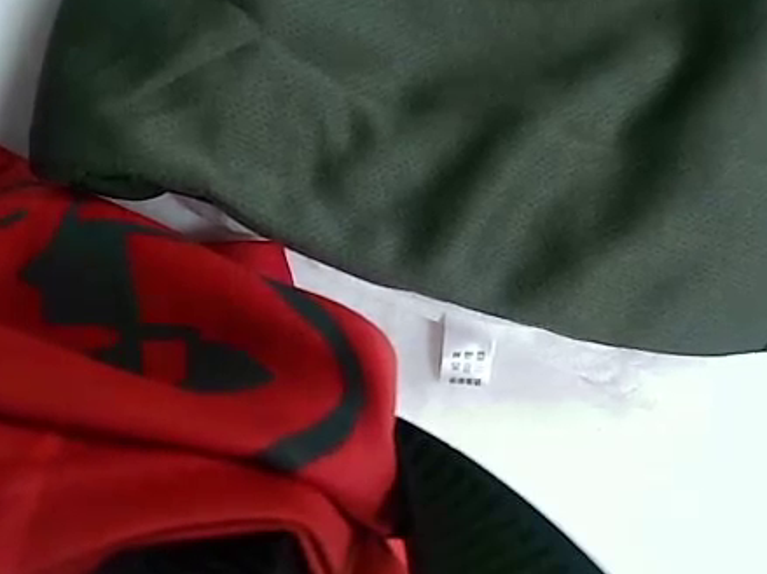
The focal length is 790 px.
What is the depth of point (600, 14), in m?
0.177
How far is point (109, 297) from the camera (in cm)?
13.9
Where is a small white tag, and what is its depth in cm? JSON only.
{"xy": [467, 341], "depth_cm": 20.5}
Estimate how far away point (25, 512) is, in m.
0.103
